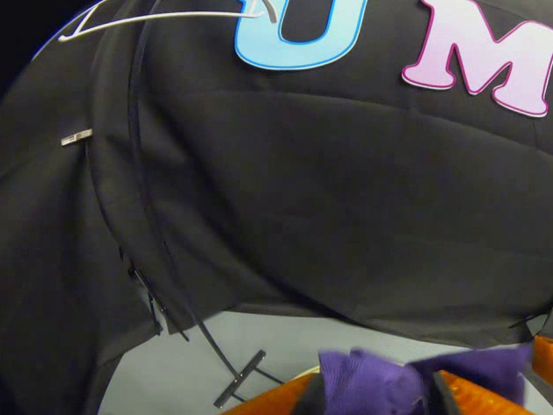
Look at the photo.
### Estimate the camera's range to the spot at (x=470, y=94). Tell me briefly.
Around 38.9 centimeters.

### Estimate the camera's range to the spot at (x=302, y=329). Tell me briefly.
Estimated at 80.4 centimeters.

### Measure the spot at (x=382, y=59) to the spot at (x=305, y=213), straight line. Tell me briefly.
39.3 centimeters

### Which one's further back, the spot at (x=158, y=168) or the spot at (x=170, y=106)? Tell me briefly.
The spot at (x=158, y=168) is further away.

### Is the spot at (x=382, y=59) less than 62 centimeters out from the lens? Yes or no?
Yes

